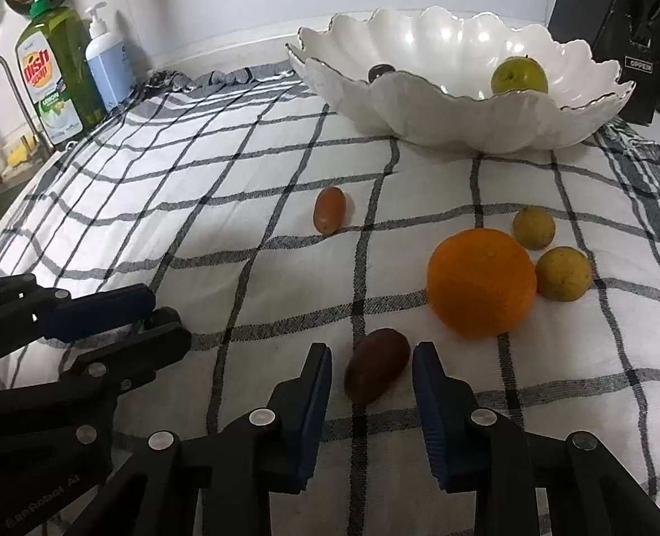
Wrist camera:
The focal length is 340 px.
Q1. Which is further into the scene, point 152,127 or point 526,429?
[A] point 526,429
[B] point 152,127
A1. [B] point 152,127

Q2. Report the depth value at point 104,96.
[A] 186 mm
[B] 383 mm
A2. [B] 383 mm

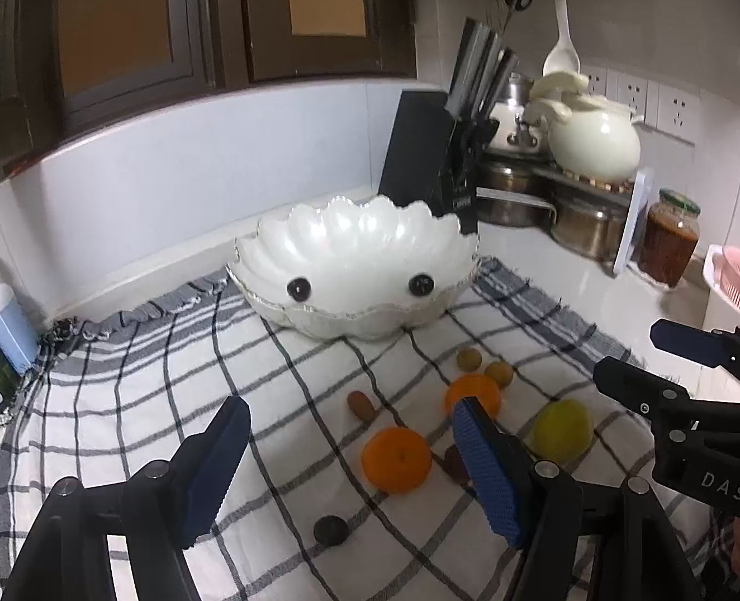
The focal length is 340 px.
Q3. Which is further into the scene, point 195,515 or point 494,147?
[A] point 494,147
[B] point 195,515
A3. [A] point 494,147

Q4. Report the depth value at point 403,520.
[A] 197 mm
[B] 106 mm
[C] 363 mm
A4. [A] 197 mm

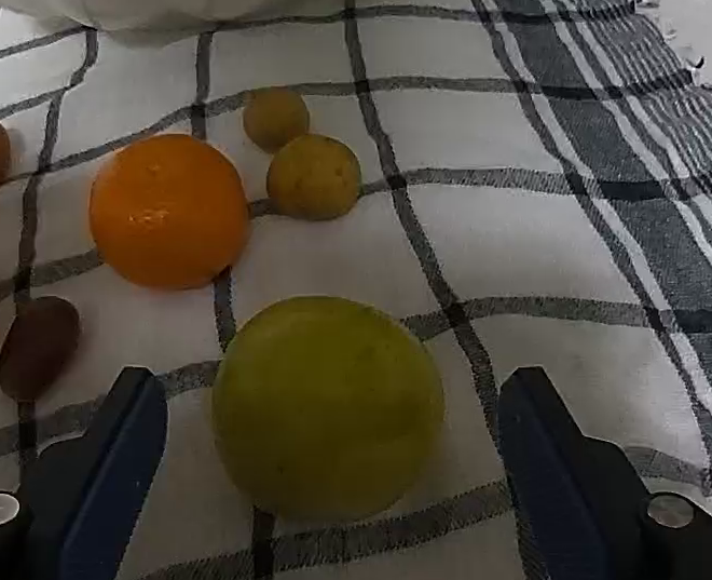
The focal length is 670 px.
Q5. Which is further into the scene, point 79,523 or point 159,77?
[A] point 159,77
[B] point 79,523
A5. [A] point 159,77

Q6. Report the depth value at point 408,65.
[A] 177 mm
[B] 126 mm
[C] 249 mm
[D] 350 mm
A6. [C] 249 mm

